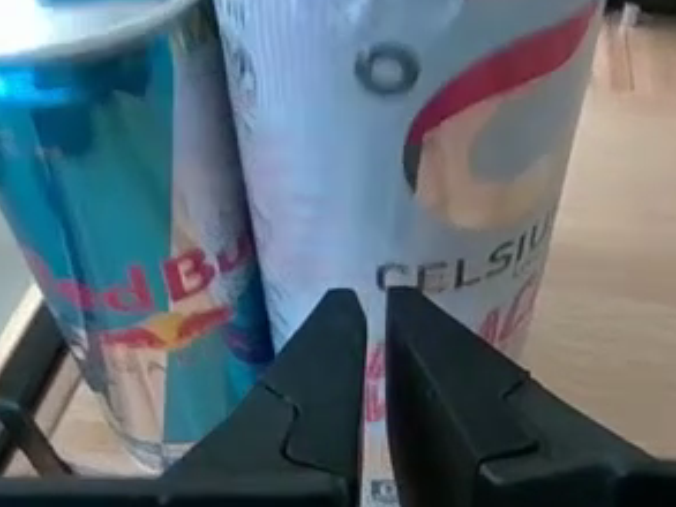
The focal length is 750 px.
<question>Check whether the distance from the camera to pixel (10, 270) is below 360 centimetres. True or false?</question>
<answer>True.</answer>
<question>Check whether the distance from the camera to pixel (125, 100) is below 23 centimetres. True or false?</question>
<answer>True.</answer>
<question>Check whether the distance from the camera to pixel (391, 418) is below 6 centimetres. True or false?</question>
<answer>False.</answer>
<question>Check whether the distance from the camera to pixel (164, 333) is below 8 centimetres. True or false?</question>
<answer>False.</answer>
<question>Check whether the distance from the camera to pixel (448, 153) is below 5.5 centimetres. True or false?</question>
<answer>False.</answer>
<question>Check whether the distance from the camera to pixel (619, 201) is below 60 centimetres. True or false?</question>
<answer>True.</answer>
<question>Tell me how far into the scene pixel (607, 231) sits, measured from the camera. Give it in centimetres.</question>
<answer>24.9 centimetres.</answer>
